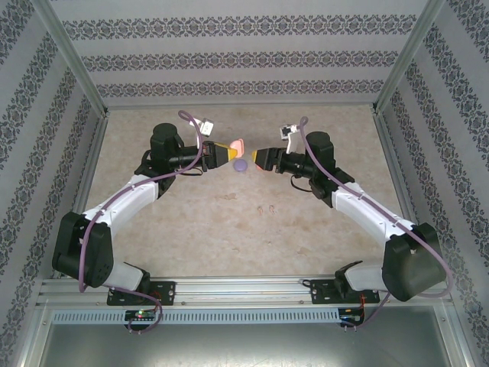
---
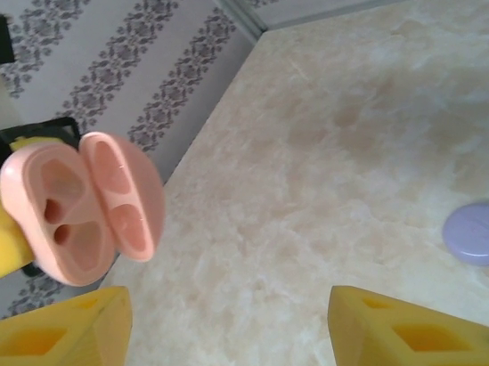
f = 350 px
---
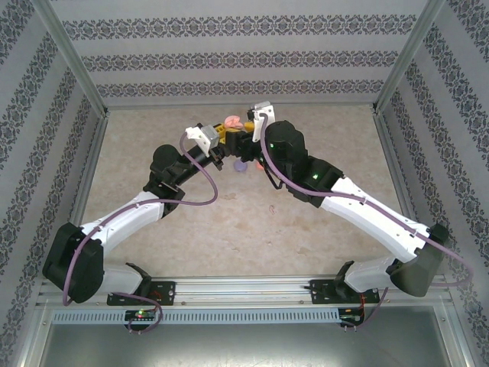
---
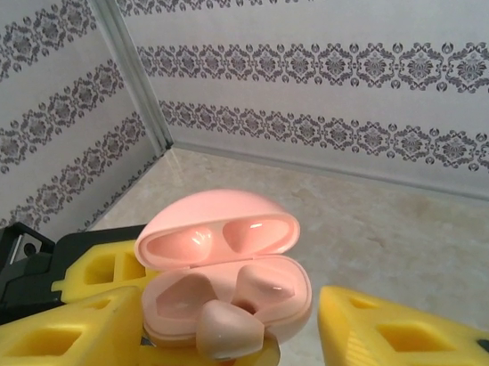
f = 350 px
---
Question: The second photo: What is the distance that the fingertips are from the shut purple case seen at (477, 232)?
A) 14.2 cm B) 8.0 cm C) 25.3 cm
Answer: C) 25.3 cm

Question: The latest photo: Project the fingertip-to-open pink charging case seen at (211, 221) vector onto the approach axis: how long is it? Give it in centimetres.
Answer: 1.2 cm

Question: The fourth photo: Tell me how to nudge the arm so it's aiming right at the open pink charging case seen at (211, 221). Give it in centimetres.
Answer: left by 0.5 cm and up by 1.8 cm

